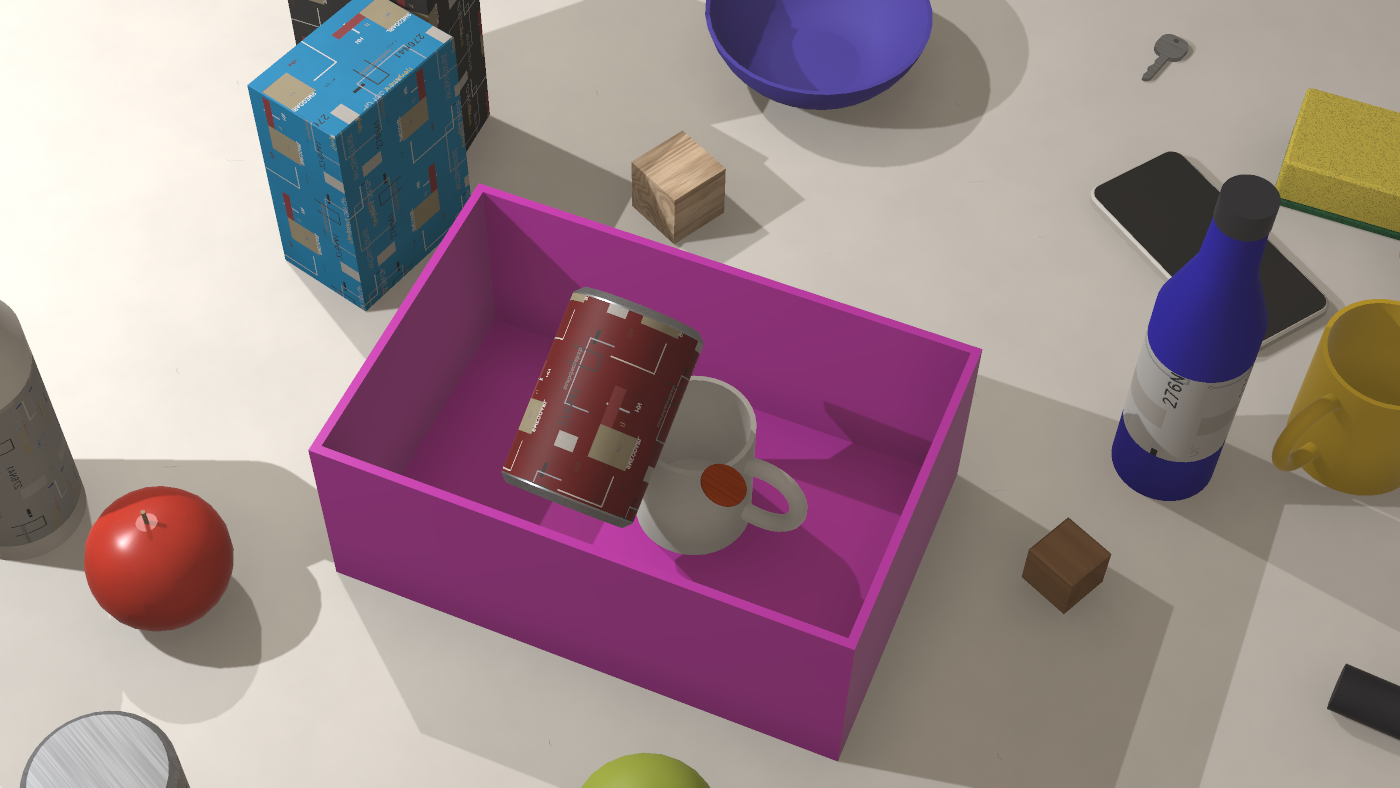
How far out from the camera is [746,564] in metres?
1.205

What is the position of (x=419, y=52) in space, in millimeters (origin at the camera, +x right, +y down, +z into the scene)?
(-160, -195, 1225)

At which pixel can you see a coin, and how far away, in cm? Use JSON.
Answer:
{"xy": [723, 485], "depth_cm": 113.6}

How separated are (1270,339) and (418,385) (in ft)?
1.686

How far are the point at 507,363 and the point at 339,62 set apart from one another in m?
0.204

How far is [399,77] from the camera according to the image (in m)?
1.213

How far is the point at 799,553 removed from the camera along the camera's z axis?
1.210 m

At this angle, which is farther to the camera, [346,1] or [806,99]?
[806,99]

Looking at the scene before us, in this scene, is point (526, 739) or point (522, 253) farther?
point (522, 253)

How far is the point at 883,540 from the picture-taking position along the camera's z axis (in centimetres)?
121.6

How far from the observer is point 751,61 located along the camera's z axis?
1432mm

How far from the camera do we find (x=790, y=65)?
1435mm

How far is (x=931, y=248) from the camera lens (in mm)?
1348

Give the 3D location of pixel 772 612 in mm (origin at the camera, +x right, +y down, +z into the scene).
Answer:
(36, 107, 1052)

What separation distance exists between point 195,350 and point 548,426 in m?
0.303

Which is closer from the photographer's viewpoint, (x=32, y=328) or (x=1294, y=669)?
(x=1294, y=669)

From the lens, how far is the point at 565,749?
1139mm

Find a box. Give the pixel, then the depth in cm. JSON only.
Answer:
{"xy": [363, 147], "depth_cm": 121.4}

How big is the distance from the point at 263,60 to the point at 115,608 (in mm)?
451
